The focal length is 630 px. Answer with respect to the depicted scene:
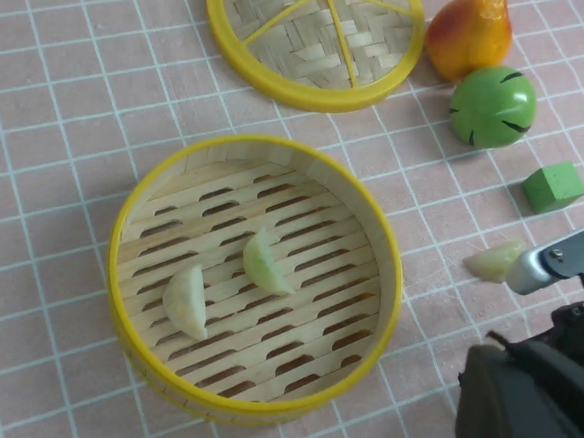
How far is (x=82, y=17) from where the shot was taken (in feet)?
1.96

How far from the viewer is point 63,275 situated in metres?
0.49

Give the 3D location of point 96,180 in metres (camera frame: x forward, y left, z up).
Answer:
(0.534, 0.167, 0.033)

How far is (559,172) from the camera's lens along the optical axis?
2.002ft

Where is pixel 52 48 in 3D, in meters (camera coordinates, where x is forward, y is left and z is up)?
(0.574, 0.219, 0.155)

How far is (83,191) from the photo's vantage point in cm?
52.7

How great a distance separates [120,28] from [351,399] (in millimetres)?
400

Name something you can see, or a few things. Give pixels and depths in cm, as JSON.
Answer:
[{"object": "green cube", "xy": [554, 186], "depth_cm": 60.2}]

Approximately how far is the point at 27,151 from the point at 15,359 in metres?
0.18

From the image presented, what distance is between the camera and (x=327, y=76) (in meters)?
0.61

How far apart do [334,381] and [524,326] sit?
8.33 inches

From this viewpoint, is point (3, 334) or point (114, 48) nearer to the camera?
point (3, 334)

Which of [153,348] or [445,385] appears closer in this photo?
[153,348]

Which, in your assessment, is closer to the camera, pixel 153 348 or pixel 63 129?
pixel 153 348

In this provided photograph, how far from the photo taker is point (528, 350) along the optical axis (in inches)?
4.45

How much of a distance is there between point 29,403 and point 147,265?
0.429ft

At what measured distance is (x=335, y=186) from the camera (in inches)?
20.80

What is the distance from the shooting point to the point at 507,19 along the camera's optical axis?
23.79 inches
